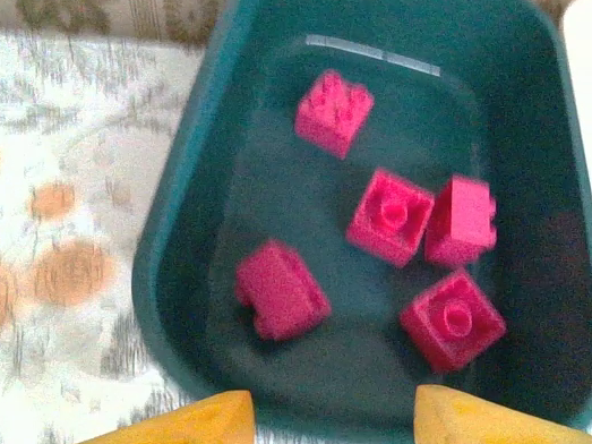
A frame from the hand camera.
the pink brick seen at 452,322 grip opening: 3.8cm
distance camera to the pink lego seen at 275,282: 17.4cm
the pink lego seen at 275,282 ↔ the pink brick seen at 452,322 distance: 8.2cm
deeper object, the pink brick seen at 452,322 vs the teal tray: The teal tray
